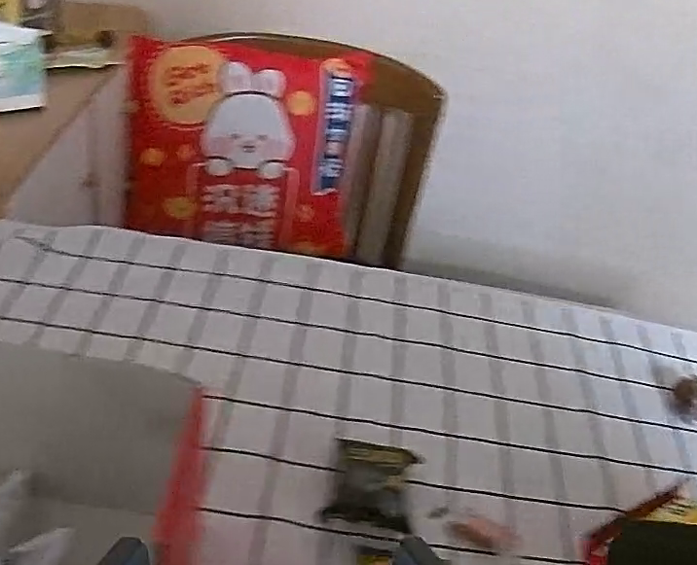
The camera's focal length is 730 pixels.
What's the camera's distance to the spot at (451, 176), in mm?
That's 1258 mm.
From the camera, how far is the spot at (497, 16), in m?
1.10 m, roughly.
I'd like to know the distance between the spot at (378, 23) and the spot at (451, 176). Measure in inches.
Around 12 in.
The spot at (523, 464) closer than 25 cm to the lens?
No
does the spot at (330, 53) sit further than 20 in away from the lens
Yes
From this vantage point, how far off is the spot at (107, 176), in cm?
It's about 98 cm away.
